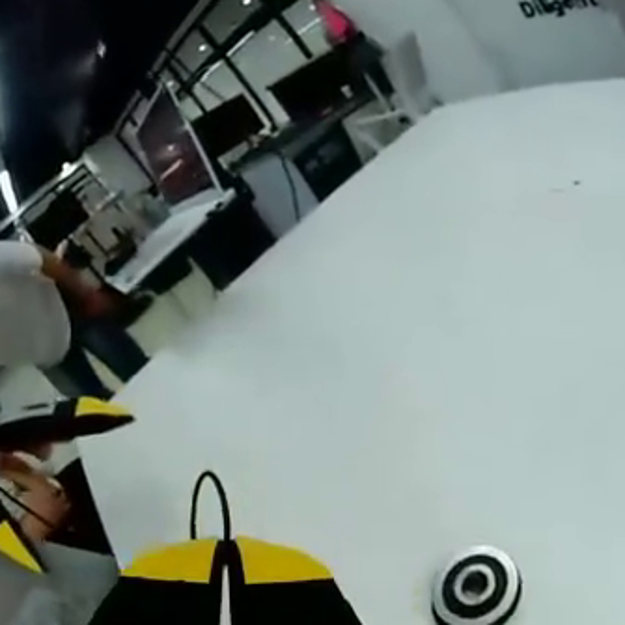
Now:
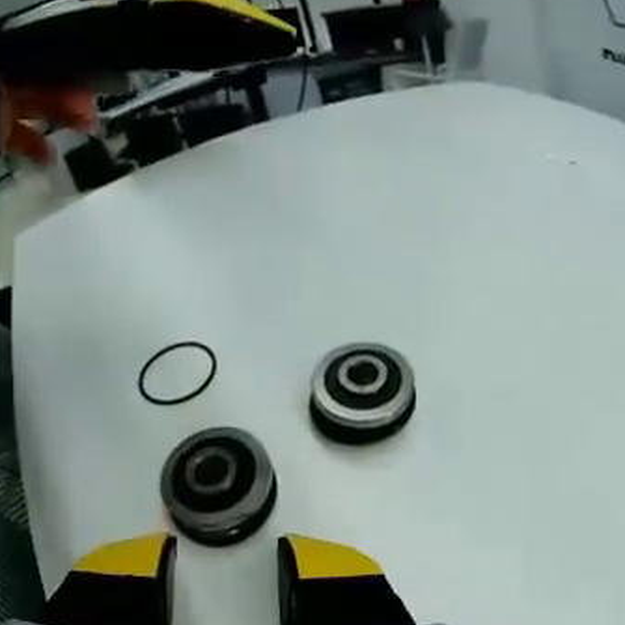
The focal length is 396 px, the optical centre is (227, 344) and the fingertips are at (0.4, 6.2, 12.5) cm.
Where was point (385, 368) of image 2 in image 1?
[491, 572]
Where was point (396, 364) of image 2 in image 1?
[499, 563]
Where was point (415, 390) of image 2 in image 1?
[520, 577]
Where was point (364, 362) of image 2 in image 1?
[474, 572]
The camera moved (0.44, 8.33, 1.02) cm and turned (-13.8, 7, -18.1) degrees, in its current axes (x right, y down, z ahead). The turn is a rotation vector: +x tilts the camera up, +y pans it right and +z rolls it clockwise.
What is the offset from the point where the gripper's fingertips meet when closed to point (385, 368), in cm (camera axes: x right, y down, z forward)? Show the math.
Same point in image 1: (491, 572)
Lens distortion: too large to triangulate
Depth by eye ≈ 14.5 cm
Right of the camera ≈ 6.1 cm
Down from the camera ≈ 0.9 cm
Offset = (right, down, depth) − fingertips = (6.1, 0.9, 14.5) − (0.4, 6.2, 12.5) = (5.7, -5.3, 2.0) cm
Would closing now pinch that exact spot? no
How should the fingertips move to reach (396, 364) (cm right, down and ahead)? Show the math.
Same point in image 1: (499, 563)
Lens distortion: too large to triangulate
Depth by eye ≈ 14.7 cm
Right of the camera ≈ 6.7 cm
Down from the camera ≈ 0.8 cm
Offset = (right, down, depth) − fingertips = (6.7, 0.8, 14.7) − (0.4, 6.2, 12.5) = (6.3, -5.4, 2.2) cm
Would closing now pinch that exact spot? no
